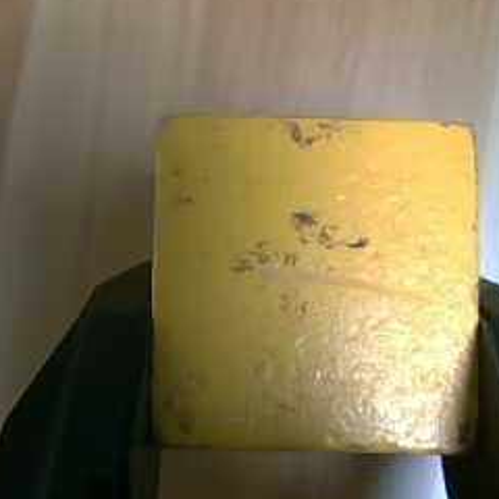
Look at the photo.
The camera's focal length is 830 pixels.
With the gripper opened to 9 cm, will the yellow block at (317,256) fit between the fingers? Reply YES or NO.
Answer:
YES
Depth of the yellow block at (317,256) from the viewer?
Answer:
Somewhere near 3.8 in.
